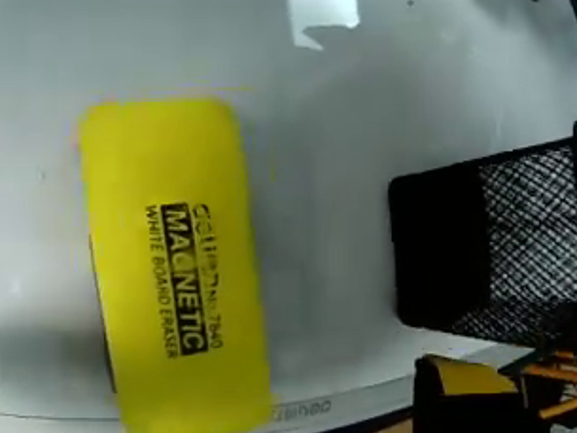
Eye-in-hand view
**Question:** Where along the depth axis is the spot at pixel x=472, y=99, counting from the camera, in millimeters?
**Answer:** Maybe 224 millimeters.

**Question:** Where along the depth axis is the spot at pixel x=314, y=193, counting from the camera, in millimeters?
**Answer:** Maybe 165 millimeters.

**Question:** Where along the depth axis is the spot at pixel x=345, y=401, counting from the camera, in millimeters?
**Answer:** Maybe 170 millimeters.

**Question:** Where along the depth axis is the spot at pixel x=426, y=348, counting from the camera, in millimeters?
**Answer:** Maybe 193 millimeters.

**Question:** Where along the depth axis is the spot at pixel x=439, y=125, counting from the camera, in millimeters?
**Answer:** Maybe 206 millimeters.

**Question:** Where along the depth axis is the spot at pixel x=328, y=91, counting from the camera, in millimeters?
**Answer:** Maybe 172 millimeters.

